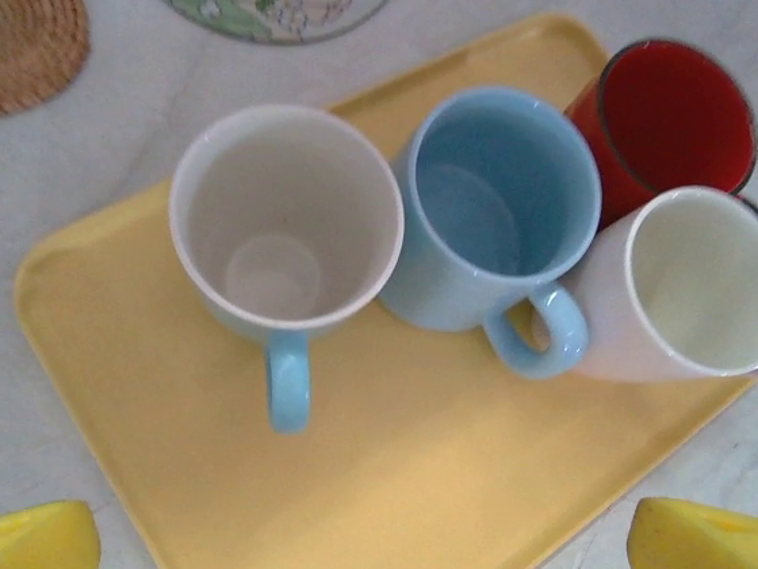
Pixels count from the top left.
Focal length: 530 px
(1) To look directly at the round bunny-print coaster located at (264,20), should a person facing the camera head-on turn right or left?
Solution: Right.
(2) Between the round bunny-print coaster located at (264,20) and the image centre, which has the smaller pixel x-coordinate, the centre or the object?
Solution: The object.
